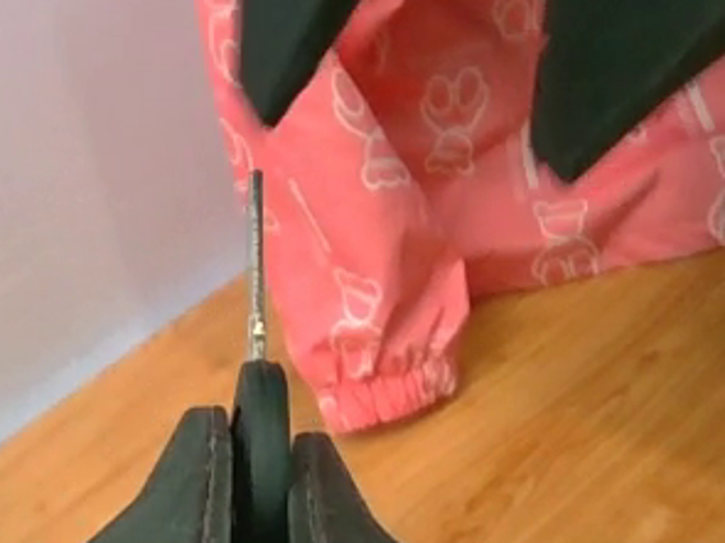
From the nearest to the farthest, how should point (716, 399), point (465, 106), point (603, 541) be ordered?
1. point (603, 541)
2. point (716, 399)
3. point (465, 106)

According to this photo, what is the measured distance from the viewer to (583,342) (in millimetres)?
601

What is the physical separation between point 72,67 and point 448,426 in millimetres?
361

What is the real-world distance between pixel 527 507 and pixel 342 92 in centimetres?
21.8

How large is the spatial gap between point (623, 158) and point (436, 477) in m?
0.23

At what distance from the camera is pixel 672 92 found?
21.7cm

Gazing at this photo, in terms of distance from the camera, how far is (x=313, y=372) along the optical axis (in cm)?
58.2

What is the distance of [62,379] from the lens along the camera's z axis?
2.493ft

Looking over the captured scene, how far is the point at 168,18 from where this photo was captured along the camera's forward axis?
0.76m

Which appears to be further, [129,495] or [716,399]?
[129,495]

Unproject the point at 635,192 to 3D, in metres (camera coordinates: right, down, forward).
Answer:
(0.156, -0.045, 0.632)

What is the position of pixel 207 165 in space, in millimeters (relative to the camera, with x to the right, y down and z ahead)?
(-118, -79, 798)

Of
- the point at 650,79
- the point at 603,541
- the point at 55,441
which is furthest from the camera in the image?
the point at 55,441

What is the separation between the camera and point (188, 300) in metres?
0.81

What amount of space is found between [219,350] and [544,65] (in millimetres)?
523

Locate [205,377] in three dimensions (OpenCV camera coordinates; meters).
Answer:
(-0.106, 0.071, 0.701)

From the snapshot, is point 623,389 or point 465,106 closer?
point 623,389

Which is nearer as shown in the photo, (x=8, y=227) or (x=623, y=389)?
(x=623, y=389)

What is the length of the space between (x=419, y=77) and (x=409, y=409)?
0.605 feet

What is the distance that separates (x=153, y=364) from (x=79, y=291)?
79 millimetres

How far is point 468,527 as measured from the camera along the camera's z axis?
0.51 m

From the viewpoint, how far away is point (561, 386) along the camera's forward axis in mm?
577

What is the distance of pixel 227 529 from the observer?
103 mm
